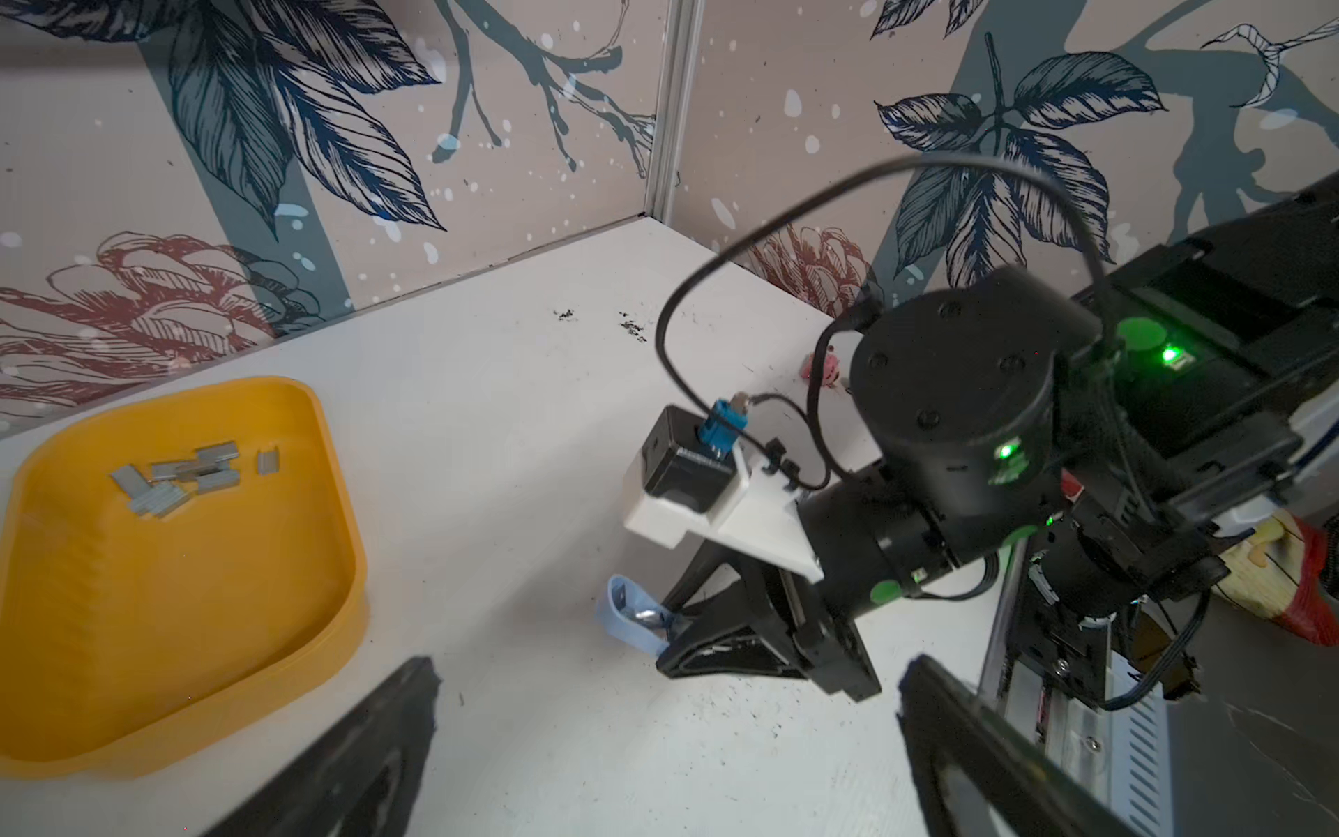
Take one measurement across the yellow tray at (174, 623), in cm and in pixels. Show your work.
Real span ≈ 24.4 cm
Edges: (176, 393), (185, 756)
Span in the image = √((185 - 176)² + (756 - 393)²) = 363 px
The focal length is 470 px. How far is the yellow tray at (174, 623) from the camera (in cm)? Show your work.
Depth = focal length × real span / span in the image = 470 × 24.4 / 363 = 31.6 cm
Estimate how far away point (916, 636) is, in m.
0.399
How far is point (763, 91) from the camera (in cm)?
71.7
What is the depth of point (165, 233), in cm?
43.5
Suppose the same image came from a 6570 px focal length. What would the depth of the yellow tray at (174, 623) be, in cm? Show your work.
Depth = focal length × real span / span in the image = 6570 × 24.4 / 363 = 441.6 cm
